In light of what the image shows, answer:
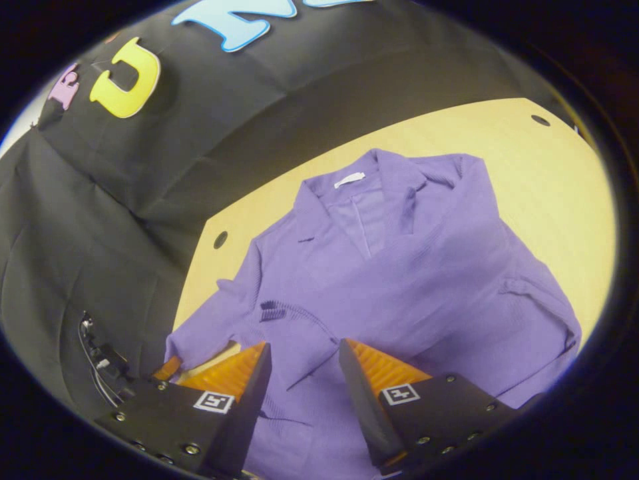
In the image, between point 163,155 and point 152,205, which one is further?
point 152,205

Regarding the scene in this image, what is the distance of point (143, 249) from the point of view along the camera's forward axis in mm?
649

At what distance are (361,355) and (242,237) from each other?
0.39m

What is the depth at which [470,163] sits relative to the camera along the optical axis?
21.1 cm

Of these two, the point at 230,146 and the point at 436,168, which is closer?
the point at 436,168

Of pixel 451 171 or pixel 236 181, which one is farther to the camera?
pixel 236 181

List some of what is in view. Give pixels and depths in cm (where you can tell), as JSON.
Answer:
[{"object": "garment", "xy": [390, 267], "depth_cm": 19.8}, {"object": "black cloth wall", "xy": [90, 221]}]

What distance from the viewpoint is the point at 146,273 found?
66.7 cm

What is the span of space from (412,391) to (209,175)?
2.021 feet

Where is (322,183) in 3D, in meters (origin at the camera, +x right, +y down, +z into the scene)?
(0.007, -0.115, 0.375)

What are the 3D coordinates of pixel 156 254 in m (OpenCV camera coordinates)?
(-0.673, 0.064, 0.702)

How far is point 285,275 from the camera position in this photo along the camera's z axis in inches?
11.41

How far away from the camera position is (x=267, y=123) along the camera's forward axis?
38.7 cm

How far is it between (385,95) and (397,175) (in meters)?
0.24

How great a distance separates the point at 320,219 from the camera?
0.32 m

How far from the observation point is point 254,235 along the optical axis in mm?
419

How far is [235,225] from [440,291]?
46.6 centimetres

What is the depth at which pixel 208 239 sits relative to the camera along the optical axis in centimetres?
54.6
